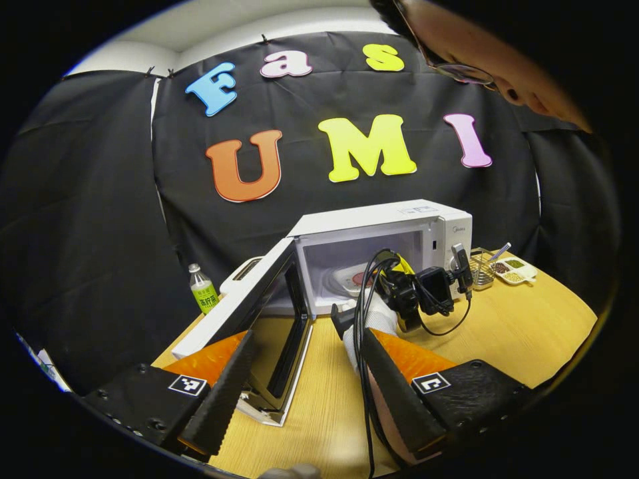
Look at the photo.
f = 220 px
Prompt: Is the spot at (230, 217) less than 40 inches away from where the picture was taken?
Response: yes

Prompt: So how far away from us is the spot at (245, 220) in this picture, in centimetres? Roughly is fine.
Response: 74 centimetres

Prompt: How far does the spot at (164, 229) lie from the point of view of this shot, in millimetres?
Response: 657 millimetres

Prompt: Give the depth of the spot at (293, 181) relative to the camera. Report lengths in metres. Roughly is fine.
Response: 0.73 metres

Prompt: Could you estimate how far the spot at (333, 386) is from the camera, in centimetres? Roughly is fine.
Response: 27 centimetres

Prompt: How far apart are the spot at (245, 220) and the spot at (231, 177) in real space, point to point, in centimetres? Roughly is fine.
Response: 19 centimetres

